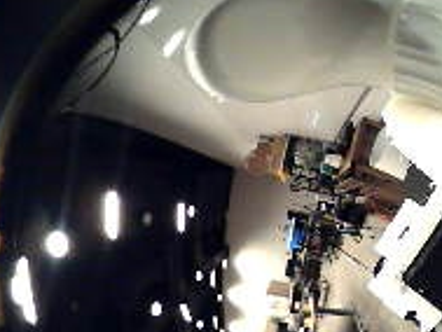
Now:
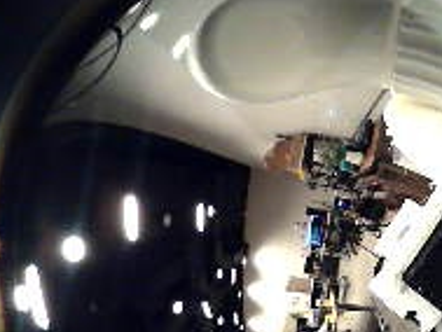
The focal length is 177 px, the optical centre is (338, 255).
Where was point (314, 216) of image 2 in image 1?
[295, 219]
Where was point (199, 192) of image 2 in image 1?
[181, 192]
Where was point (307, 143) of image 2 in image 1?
[289, 145]
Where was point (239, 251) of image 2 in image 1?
[219, 253]
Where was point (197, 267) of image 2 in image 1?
[177, 268]
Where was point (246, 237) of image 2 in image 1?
[227, 239]
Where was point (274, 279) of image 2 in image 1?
[255, 282]
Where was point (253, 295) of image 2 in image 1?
[234, 298]
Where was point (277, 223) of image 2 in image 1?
[257, 225]
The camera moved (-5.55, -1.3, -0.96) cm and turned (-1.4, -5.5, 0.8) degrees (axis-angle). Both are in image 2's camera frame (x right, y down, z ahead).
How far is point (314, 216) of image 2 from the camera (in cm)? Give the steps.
Same point in image 1: (295, 219)
Lens distortion: small
Without the rotation = (295, 219) rotated by (1.4, 5.5, -0.8) degrees = (312, 216)
Shift in x = 312 − 314 = -2 px, too small to triangulate
Depth ≈ 494.7 cm
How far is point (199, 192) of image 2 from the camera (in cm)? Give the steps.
Same point in image 1: (181, 192)
Lens distortion: too large to triangulate
Depth ≈ 345.0 cm
